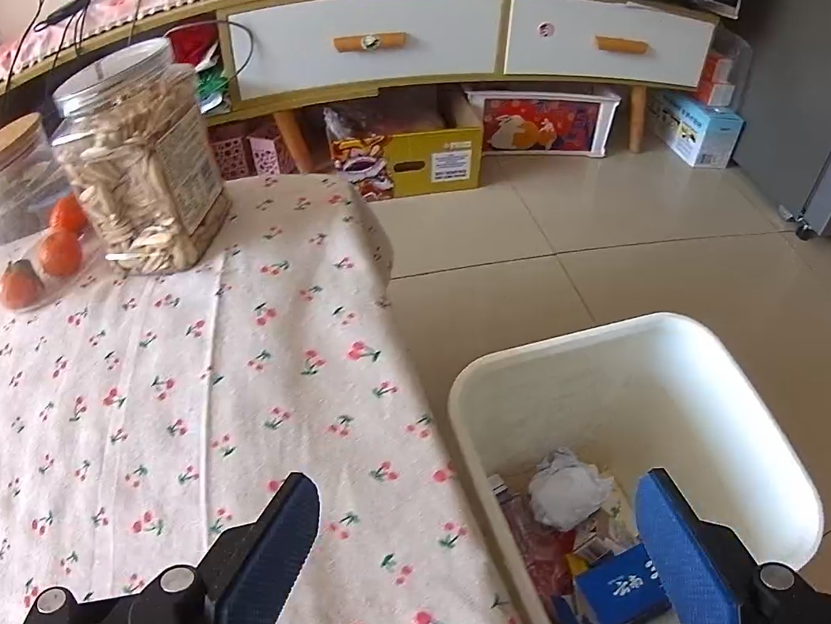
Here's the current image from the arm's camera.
Can you estimate how far the crumpled white paper ball at (566, 487) is from the sideboard at (455, 42) in m? Answer: 0.756 m
Which is nearer in depth, the white trash bin at (699, 423) or the sideboard at (455, 42)? Answer: the white trash bin
how wide would u say the crumpled white paper ball at (566, 487) is
(Unit: m) Answer: 0.068 m
Which is nearer to us in this shot, the crumpled white paper ball at (566, 487) or the cherry-print tablecloth at (90, 430)? Answer: the cherry-print tablecloth
